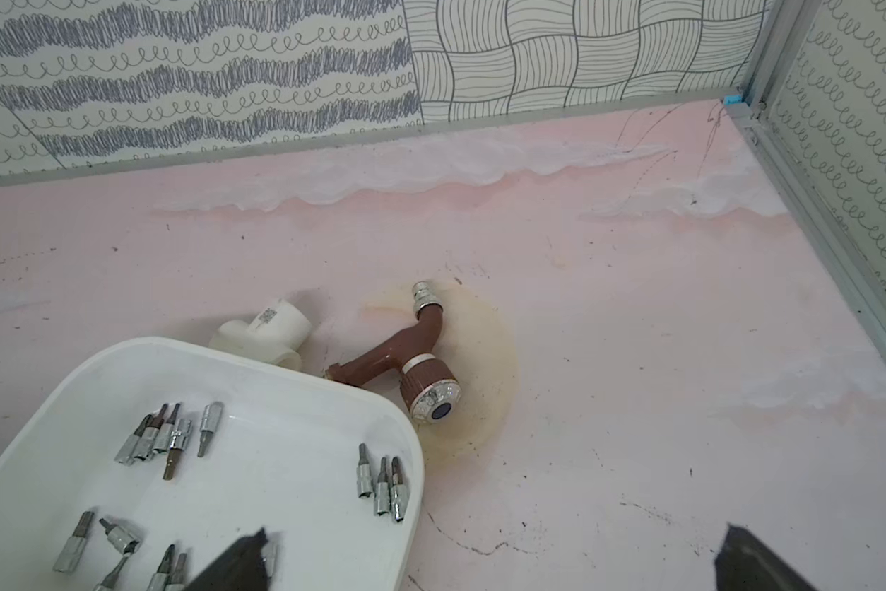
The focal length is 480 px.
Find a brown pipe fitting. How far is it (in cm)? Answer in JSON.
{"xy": [429, 387], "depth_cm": 31.7}
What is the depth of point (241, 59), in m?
0.473
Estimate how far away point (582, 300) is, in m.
0.395
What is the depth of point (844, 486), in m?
0.307
